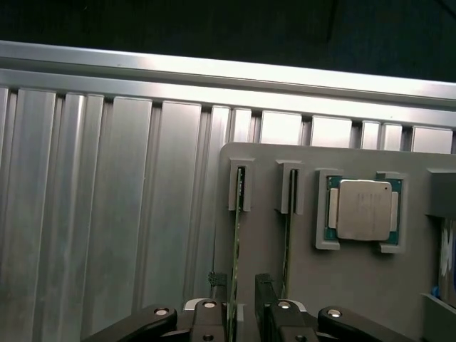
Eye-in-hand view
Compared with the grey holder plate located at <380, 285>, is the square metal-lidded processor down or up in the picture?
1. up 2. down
1
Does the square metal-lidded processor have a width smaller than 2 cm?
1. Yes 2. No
2
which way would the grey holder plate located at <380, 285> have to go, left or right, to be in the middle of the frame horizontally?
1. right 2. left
2
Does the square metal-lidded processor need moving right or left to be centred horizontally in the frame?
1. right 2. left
2
